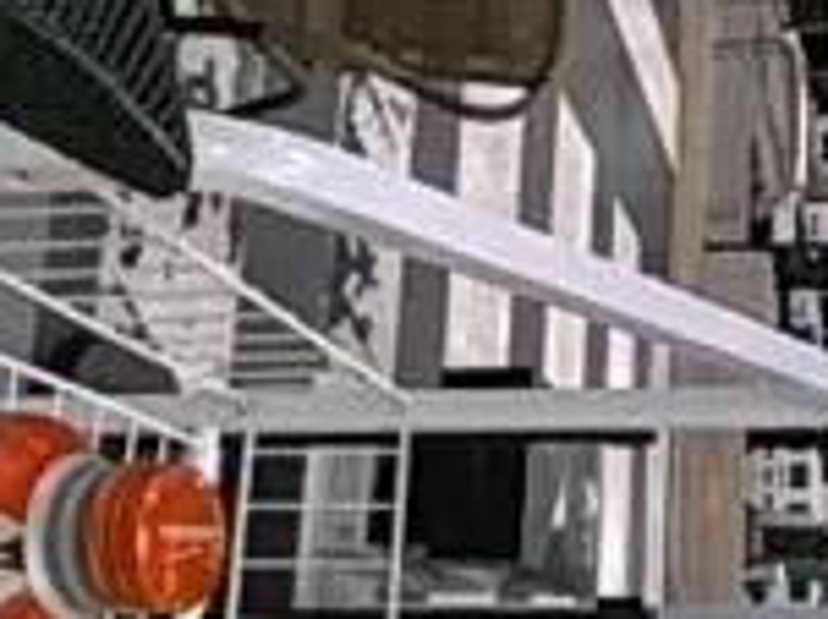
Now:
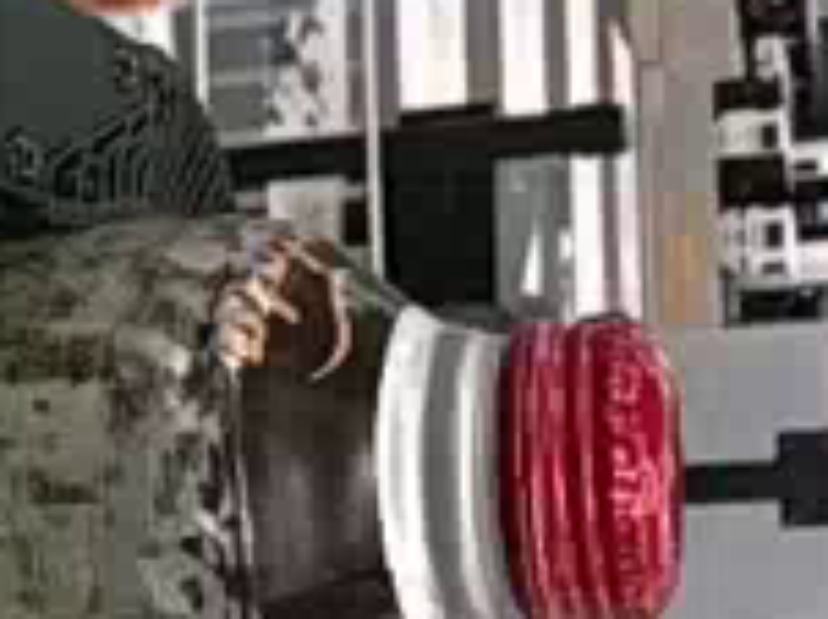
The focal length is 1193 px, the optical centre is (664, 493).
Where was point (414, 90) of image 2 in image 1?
[458, 347]
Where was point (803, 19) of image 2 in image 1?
out of view
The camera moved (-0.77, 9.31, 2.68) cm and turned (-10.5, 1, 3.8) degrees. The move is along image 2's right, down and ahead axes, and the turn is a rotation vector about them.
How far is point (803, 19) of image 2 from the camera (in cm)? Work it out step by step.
Match in image 1: out of view, so can't triangulate
Depth by eye: about 865.7 cm
